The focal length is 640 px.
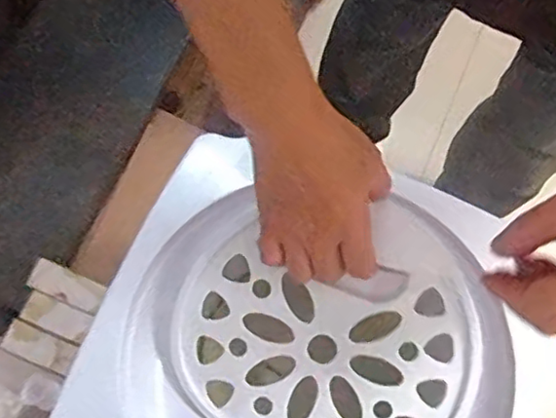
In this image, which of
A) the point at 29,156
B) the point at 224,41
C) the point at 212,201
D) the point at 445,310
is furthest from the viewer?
the point at 29,156

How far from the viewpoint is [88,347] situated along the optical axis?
1.647 feet

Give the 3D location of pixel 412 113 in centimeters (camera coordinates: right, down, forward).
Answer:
(25.3, -17.9, 120.8)

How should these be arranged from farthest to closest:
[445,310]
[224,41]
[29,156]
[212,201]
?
1. [29,156]
2. [212,201]
3. [445,310]
4. [224,41]

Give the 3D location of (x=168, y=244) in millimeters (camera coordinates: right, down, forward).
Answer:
(-90, 29, 533)

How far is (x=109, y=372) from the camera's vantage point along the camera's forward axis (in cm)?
50.0

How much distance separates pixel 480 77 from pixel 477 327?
0.832 metres

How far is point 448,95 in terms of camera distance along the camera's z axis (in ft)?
3.986

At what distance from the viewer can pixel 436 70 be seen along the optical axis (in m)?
1.198

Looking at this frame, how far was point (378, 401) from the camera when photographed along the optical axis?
49.7cm

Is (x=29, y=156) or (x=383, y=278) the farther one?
(x=29, y=156)

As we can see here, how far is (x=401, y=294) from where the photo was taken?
490mm

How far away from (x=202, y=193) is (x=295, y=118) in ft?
0.533

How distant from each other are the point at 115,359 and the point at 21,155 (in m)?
0.543

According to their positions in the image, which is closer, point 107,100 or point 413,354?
point 413,354

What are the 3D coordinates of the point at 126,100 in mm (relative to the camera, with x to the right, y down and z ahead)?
(-234, -167, 1012)

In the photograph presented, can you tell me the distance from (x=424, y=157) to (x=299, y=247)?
2.674 ft

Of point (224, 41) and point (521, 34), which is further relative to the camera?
point (521, 34)

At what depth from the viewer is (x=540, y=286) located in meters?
0.363

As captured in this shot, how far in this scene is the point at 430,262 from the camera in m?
0.490

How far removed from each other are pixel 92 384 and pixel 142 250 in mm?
110

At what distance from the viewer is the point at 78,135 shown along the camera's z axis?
983 mm

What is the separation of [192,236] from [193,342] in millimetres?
88
